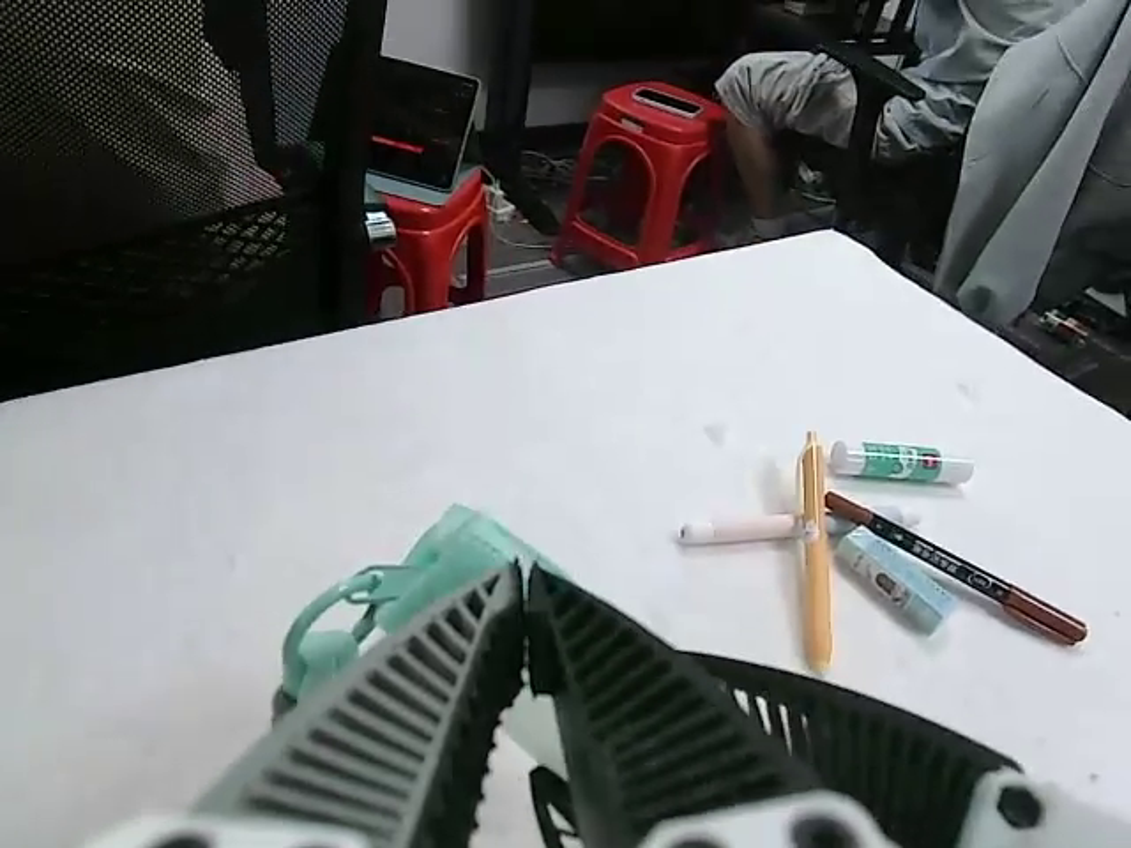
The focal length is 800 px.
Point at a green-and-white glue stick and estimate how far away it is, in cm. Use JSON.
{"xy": [902, 463], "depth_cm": 40.9}
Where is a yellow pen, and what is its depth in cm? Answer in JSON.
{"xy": [813, 569], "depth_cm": 36.1}
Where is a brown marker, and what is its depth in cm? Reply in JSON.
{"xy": [958, 569], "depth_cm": 36.2}
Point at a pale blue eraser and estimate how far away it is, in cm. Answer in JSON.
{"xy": [893, 580], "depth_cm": 36.1}
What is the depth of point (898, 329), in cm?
51.0
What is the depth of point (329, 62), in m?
0.626
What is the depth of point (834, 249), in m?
0.575
